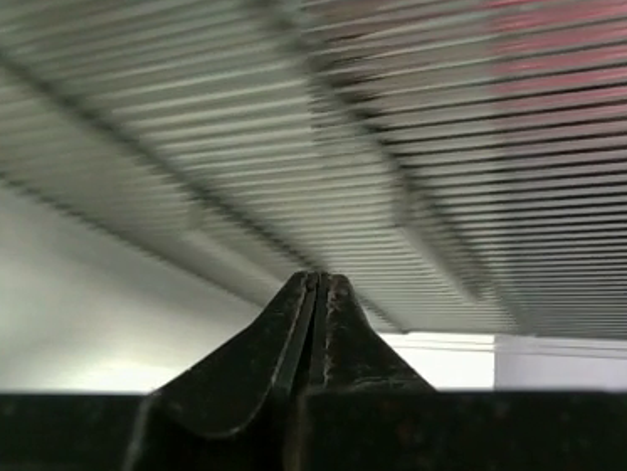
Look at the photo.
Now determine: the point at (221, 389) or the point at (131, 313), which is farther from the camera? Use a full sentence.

Of the point at (221, 389) and the point at (131, 313), the more distant from the viewpoint is the point at (131, 313).

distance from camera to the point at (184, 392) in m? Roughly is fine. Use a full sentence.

The z-distance from the camera to the point at (184, 392) is 0.08 metres.

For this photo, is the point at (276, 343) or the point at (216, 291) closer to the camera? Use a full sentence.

Of the point at (276, 343) and the point at (216, 291), the lower depth value goes to the point at (276, 343).

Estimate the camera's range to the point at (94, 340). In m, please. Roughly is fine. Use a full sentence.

From where the picture was taken, the point at (94, 340) is about 0.20 metres away.

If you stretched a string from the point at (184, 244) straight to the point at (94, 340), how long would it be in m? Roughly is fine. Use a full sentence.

Measured point to point, the point at (184, 244) and the point at (94, 340) are 0.04 metres apart.

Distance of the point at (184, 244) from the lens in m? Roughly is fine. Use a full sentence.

The point at (184, 244) has a depth from the camera of 0.20 metres.

